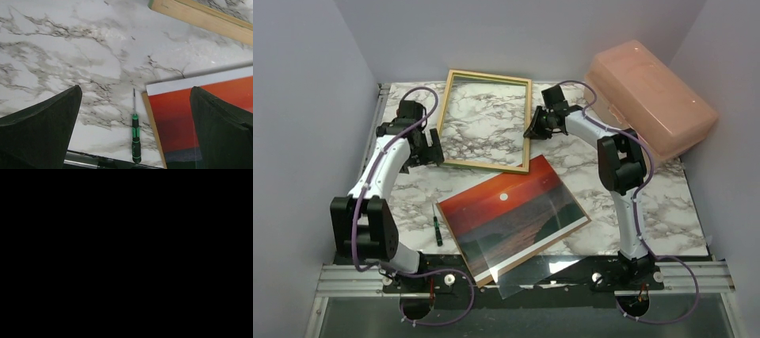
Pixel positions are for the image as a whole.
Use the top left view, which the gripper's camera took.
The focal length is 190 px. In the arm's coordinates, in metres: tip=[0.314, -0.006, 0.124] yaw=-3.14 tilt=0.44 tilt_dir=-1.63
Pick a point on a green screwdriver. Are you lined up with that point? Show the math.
Green screwdriver: pixel (135, 135)
Spot straight below the gripper: (137, 47)
Error right in the picture ≈ -0.007 m
Error up in the picture ≈ -0.147 m
Picture right, in the arm's axes = (cos(yaw), sin(yaw)) = (cos(-3.14), sin(-3.14)) = (-1.000, -0.002)
Picture up, in the arm's axes = (-sin(yaw), cos(yaw)) = (0.002, -1.000)
Move = error right · picture right + error up · picture up = -0.007 · (-1.000, -0.002) + (-0.147) · (0.002, -1.000) = (0.007, 0.147) m
Target = tip + move = (0.314, -0.006) + (0.007, 0.147) = (0.321, 0.141) m
Distance to move = √(0.007² + 0.147²) = 0.147 m
Lined up (within 0.02 m)? 0.147 ≥ 0.02, so no
